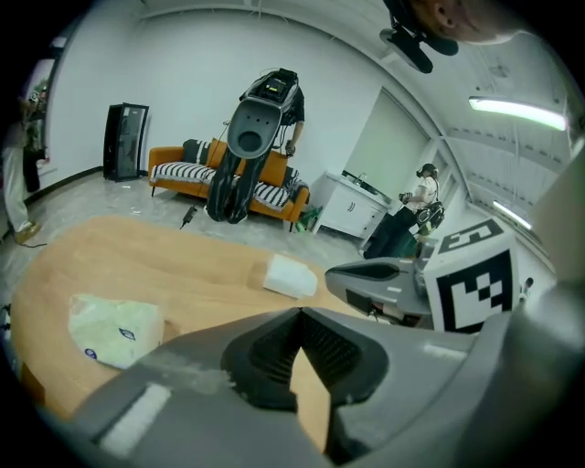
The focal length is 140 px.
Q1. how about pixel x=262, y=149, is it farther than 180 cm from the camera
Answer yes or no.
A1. No

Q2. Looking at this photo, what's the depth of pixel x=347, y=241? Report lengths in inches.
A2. 79.7

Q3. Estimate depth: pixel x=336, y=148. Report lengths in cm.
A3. 165.4

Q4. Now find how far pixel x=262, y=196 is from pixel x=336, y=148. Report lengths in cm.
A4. 127.8

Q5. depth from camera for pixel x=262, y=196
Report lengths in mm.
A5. 1234

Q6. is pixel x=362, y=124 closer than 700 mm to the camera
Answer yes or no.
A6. No

